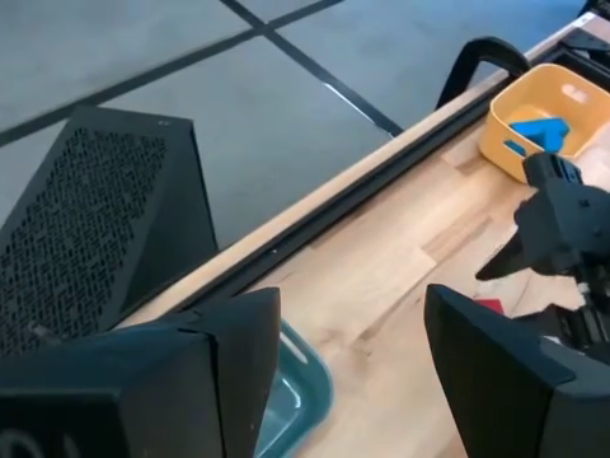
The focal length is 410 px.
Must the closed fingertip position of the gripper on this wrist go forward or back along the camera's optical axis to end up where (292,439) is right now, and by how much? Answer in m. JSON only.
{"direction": "forward", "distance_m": 0.179}

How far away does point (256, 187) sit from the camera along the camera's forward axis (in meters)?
1.461

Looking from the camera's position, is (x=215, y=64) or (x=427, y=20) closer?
(x=215, y=64)

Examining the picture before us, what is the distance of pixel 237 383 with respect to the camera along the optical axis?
0.069 m

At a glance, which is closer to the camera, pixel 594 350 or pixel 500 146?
pixel 594 350

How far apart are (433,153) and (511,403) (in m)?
0.445

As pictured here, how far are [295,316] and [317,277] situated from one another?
0.042m

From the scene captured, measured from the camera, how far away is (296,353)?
299mm

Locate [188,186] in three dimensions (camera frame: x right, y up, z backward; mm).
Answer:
(-243, 89, -868)

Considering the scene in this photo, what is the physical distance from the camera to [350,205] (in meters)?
0.413

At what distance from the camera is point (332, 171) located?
5.004 feet

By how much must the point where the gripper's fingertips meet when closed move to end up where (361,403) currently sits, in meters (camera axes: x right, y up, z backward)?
(0.032, -0.118, -0.213)

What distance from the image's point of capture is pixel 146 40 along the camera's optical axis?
1889mm

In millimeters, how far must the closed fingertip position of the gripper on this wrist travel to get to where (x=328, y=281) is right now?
271

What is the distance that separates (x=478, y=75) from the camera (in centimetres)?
59.9

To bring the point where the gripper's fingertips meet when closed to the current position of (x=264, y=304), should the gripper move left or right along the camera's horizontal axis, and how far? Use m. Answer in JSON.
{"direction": "left", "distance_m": 0.021}

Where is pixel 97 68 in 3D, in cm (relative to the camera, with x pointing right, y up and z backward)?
(-87.9, 68.1, -175.7)

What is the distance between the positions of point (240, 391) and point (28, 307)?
672 millimetres

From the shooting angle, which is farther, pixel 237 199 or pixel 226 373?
pixel 237 199

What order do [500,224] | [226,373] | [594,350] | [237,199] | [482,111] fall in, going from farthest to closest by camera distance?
[237,199], [482,111], [500,224], [594,350], [226,373]

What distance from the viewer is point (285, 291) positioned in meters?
0.370

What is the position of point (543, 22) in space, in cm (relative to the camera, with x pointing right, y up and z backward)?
(132.7, 115.1, -225.3)

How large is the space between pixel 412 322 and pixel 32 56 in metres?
2.050

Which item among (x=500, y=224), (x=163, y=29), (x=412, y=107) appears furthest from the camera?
(x=163, y=29)

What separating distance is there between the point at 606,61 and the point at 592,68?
1.67 inches

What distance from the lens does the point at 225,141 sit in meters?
1.575

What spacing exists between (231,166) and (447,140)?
44.04 inches
